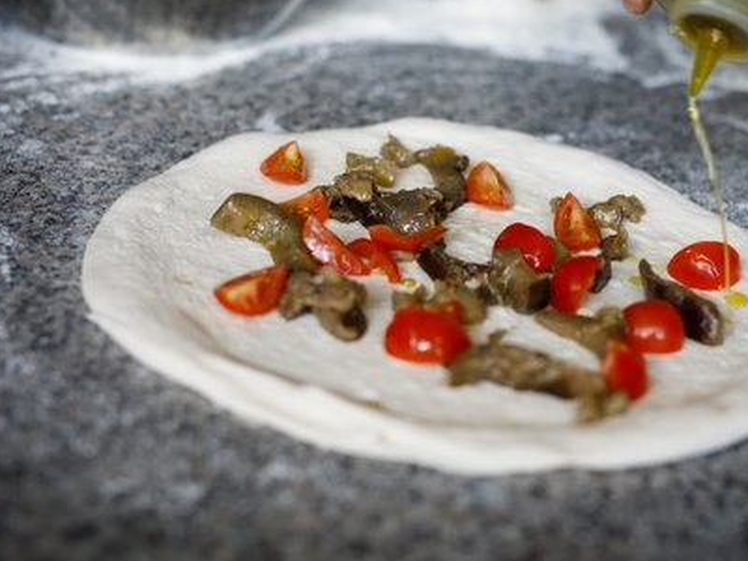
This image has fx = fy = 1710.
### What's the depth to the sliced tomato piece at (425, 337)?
0.665 m.

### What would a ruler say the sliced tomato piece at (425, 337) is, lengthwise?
0.033 m.

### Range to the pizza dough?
0.647 m.

